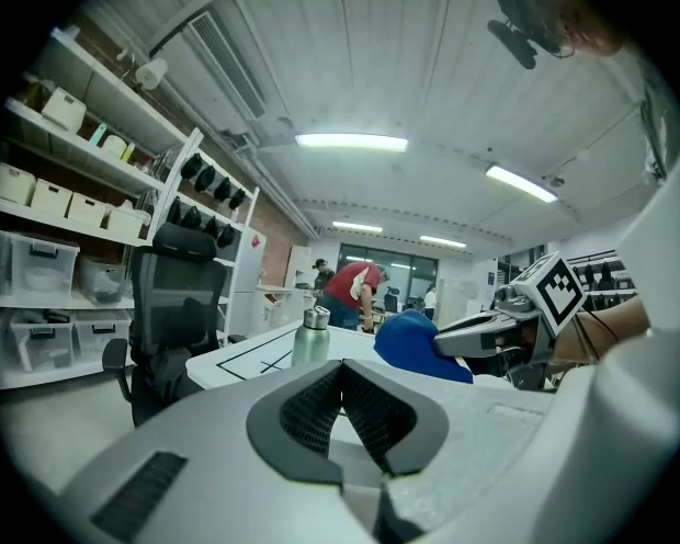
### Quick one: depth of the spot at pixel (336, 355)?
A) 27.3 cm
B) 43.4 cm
B) 43.4 cm

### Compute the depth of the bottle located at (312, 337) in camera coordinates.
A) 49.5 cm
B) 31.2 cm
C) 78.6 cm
B) 31.2 cm

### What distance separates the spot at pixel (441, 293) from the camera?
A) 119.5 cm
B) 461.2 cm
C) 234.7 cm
B) 461.2 cm

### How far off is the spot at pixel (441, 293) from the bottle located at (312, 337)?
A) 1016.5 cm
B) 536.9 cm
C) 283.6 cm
B) 536.9 cm

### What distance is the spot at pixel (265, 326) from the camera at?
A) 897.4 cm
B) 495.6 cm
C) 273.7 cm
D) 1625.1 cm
C) 273.7 cm

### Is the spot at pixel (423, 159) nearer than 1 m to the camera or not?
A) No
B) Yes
A) No

